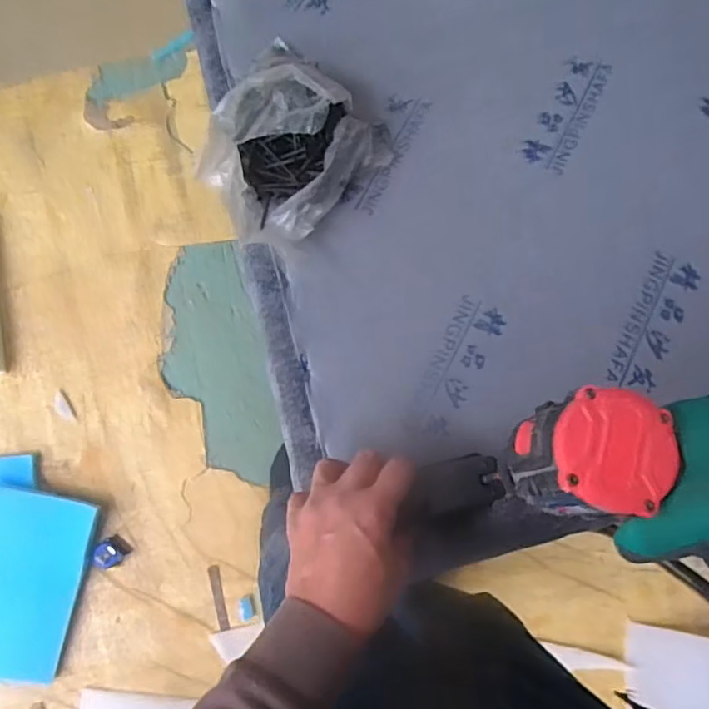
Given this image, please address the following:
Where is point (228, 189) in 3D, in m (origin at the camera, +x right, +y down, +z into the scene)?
(-0.117, -0.153, 0.543)

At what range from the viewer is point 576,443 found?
273 mm

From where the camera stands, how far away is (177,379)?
4.128ft

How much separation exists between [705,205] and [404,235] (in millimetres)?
317

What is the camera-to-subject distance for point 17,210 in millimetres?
1232

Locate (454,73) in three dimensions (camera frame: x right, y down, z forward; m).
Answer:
(0.108, -0.304, 0.636)

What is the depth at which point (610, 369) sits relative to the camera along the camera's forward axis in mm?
560

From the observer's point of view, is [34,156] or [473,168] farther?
[34,156]

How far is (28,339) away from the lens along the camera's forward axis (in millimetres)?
1235

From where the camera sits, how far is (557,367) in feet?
1.837

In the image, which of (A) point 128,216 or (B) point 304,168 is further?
(A) point 128,216

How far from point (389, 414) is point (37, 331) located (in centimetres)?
98.6

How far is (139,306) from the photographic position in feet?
4.102

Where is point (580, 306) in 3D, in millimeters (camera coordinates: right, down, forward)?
(222, -47, 577)

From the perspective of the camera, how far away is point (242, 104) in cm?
54.1

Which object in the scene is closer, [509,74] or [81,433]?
[509,74]

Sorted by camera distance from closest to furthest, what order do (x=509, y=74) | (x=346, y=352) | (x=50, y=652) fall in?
(x=346, y=352) → (x=509, y=74) → (x=50, y=652)

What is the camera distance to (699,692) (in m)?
1.151

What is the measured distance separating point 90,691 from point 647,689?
115.1 centimetres

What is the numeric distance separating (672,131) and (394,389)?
16.29 inches

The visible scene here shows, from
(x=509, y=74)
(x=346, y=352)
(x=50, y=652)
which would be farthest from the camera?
(x=50, y=652)

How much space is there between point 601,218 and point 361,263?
250 millimetres

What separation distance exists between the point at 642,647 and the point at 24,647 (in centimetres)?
128.3
